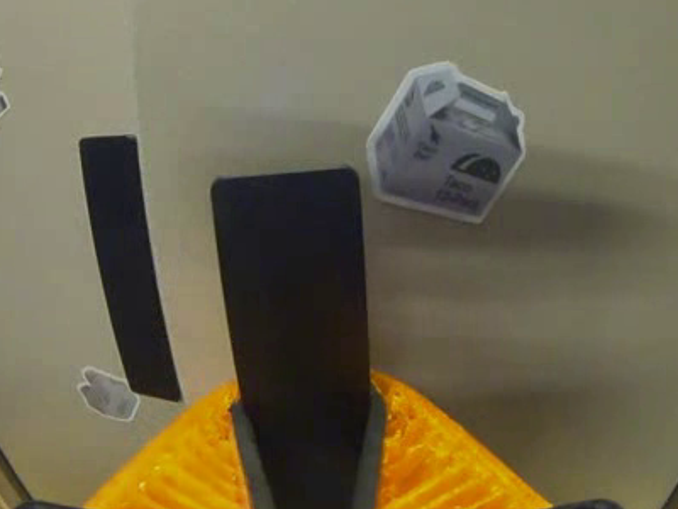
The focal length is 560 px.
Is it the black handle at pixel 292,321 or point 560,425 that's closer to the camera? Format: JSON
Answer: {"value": "black handle at pixel 292,321"}
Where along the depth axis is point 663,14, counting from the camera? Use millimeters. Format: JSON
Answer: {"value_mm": 115}
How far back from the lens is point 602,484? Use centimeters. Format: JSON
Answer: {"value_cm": 16.9}
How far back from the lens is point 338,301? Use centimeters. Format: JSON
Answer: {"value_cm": 11.6}
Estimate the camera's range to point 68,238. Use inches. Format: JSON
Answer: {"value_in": 10.0}
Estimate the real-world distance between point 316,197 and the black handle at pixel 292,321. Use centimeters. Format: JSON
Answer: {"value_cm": 3.1}
